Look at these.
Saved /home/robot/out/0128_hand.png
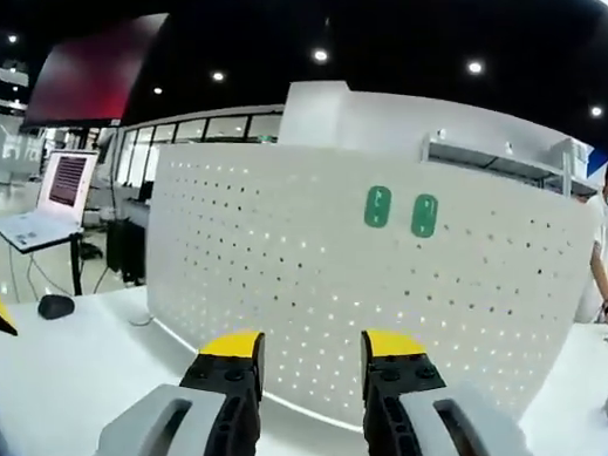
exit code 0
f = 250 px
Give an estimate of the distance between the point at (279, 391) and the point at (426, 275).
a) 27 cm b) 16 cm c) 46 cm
a

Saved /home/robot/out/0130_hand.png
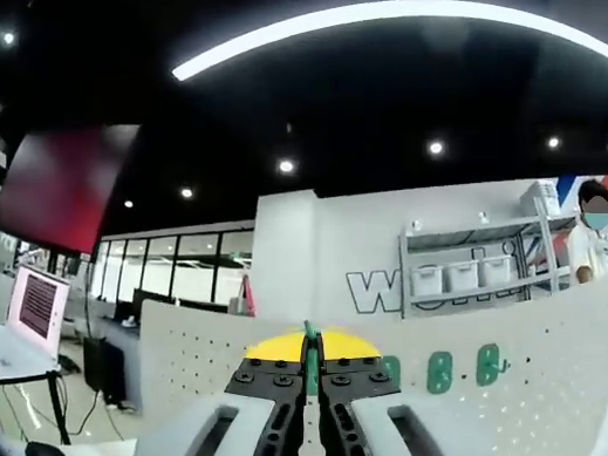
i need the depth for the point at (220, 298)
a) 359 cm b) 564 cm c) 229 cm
a

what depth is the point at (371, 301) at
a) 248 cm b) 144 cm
a

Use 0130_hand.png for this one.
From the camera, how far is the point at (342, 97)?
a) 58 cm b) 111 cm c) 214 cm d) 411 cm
c

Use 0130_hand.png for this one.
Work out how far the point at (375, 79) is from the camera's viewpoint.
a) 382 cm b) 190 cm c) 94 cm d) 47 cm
b

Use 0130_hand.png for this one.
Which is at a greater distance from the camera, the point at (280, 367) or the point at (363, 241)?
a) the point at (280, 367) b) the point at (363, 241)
b

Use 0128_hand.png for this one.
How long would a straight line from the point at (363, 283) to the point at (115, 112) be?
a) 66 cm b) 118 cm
a

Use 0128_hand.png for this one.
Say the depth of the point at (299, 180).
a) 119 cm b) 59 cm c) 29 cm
c

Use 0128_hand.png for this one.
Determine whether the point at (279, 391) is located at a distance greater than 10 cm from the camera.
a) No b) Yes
b

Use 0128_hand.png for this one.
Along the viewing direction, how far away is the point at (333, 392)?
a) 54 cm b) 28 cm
b

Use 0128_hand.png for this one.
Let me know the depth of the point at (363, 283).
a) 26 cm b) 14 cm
a

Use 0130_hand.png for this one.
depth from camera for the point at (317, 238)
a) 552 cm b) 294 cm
b

